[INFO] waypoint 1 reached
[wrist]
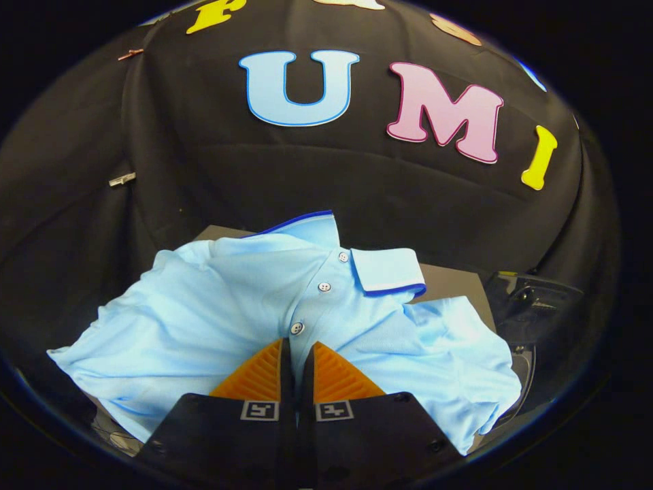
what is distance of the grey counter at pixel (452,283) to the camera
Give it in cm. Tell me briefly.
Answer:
It's 24.5 cm away.
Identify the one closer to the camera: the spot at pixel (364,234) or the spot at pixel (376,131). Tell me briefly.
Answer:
The spot at pixel (376,131), by the look of it.
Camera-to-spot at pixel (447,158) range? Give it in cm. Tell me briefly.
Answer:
That's 56.3 cm.
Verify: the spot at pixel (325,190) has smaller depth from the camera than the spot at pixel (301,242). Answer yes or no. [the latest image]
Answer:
No
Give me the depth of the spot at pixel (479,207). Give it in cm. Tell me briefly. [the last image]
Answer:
65.1 cm from the camera.
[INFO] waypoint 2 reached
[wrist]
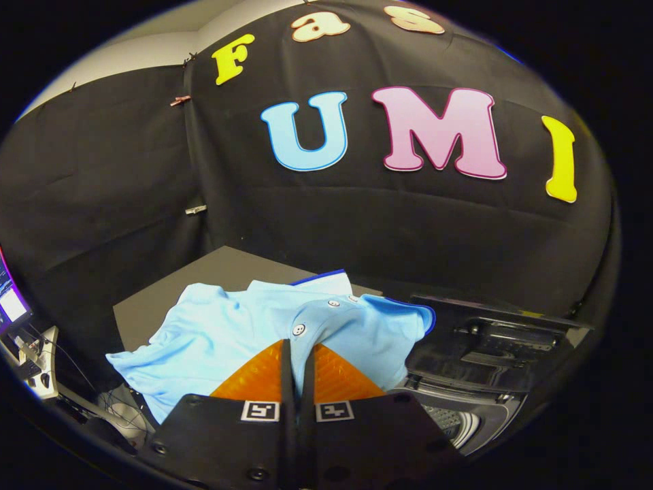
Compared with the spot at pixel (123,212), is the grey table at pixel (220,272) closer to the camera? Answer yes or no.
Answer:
Yes
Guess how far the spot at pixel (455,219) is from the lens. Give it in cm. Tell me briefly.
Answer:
Approximately 62.0 cm.
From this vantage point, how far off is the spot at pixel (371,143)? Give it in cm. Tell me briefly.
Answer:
Somewhere near 62.4 cm.
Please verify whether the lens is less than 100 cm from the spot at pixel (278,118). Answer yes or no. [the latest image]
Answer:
Yes
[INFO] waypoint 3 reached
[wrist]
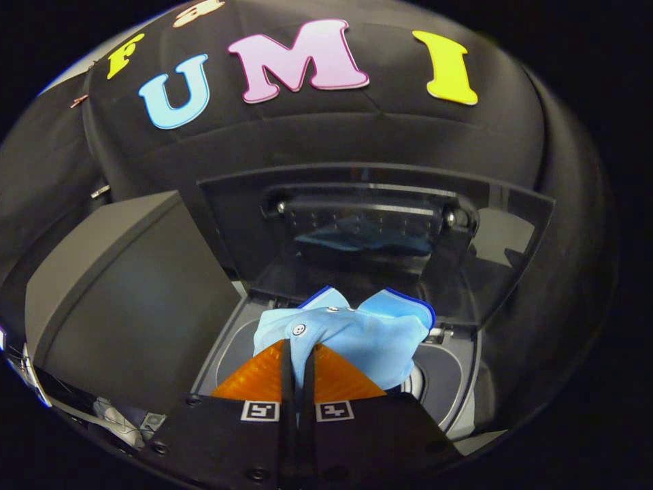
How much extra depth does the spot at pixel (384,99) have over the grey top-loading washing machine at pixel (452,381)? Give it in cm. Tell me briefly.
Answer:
Something like 26.4 cm.
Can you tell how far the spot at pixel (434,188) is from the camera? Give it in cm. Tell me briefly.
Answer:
I'd estimate 15.2 cm.
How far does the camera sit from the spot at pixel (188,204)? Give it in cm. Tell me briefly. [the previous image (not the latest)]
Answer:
It's about 96.4 cm away.
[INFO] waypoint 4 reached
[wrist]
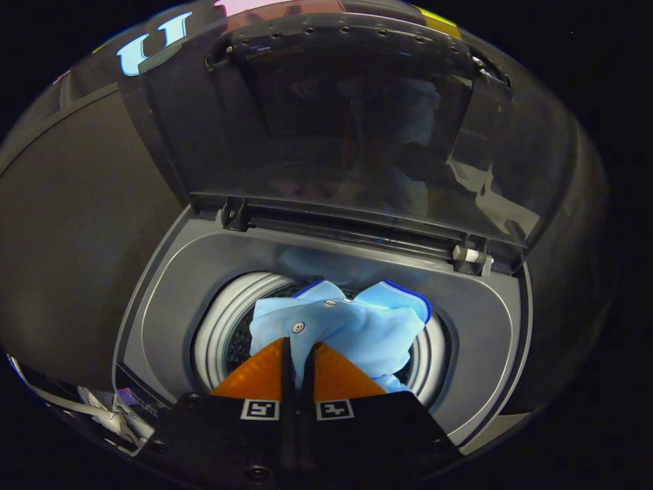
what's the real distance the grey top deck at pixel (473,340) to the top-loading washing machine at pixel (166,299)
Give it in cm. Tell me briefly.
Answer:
approx 30.7 cm
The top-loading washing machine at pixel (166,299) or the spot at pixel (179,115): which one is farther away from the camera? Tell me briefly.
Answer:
The top-loading washing machine at pixel (166,299) is further.
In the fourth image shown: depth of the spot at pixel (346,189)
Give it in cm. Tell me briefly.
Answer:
Roughly 16.8 cm.
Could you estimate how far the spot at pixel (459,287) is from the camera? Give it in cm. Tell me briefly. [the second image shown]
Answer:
Estimated at 71.1 cm.
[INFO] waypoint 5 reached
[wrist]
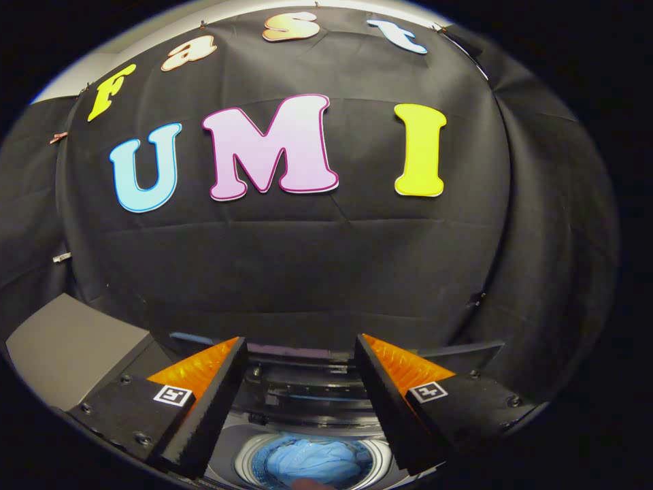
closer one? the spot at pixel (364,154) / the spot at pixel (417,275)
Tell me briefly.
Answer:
The spot at pixel (364,154) is closer.
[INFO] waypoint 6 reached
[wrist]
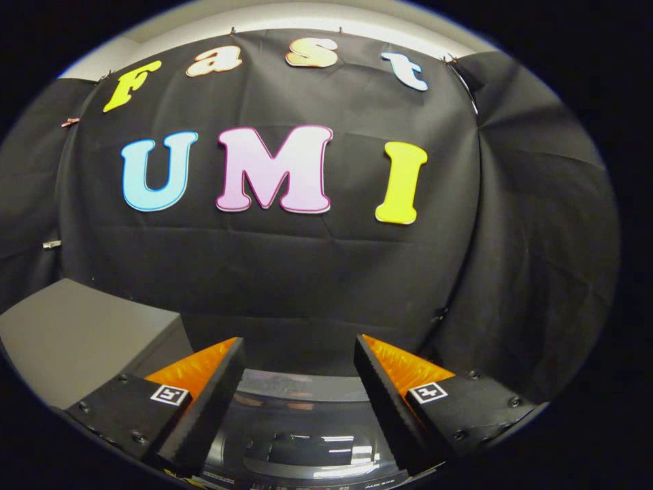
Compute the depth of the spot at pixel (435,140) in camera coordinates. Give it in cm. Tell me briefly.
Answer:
Its depth is about 63.4 cm.
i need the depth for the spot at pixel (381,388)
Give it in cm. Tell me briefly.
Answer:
I'd estimate 8.5 cm.
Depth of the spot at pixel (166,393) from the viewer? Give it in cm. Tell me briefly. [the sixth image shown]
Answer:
Somewhere near 5.1 cm.
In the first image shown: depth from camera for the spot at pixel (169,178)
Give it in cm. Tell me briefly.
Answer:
Looks like 64.4 cm.
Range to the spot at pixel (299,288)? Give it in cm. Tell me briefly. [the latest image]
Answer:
68.9 cm.
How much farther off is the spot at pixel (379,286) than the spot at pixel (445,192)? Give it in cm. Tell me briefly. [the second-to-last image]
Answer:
Looks like 9.4 cm.
